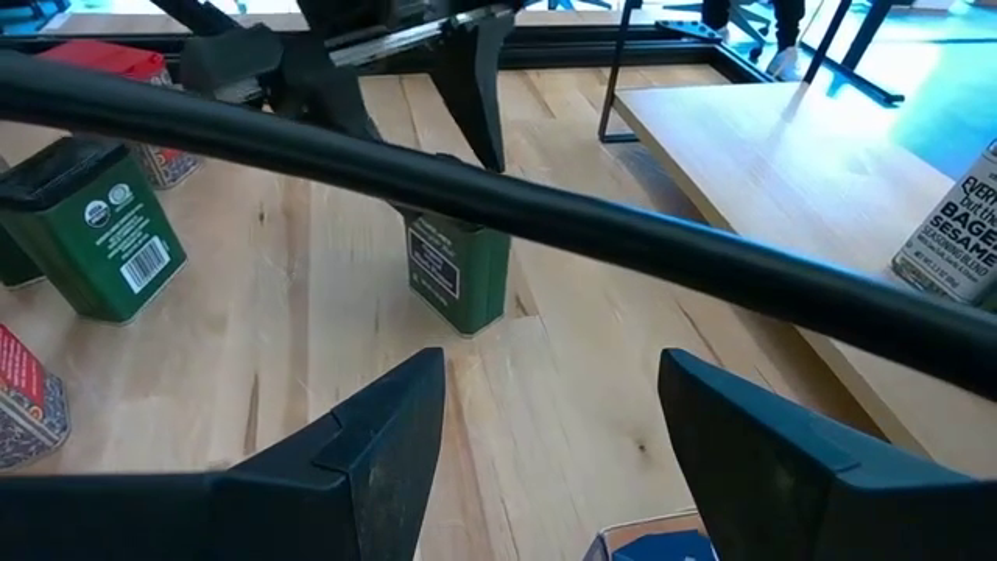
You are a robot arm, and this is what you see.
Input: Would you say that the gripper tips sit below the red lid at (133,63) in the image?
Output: yes
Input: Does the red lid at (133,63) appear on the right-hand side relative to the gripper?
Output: no
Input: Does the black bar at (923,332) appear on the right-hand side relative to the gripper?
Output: yes
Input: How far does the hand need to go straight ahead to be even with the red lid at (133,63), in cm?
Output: 24.7 cm
